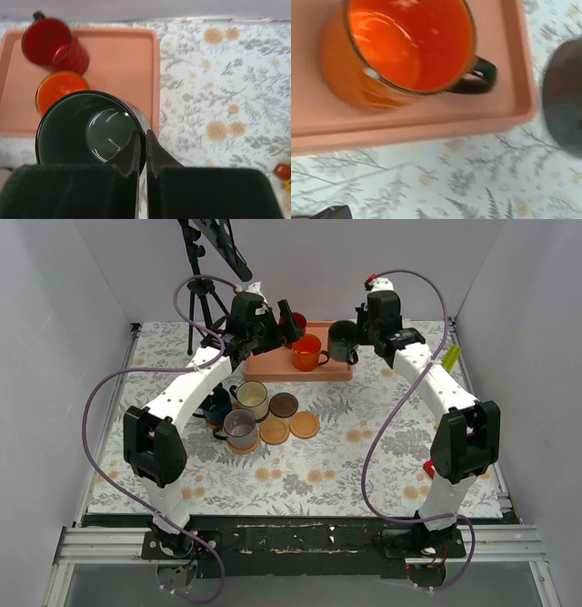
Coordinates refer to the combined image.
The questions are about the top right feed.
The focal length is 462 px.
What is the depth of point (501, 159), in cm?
44.5
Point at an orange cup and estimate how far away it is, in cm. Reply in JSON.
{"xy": [402, 29], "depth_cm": 36.3}
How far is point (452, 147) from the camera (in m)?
0.417
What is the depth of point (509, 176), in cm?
45.0
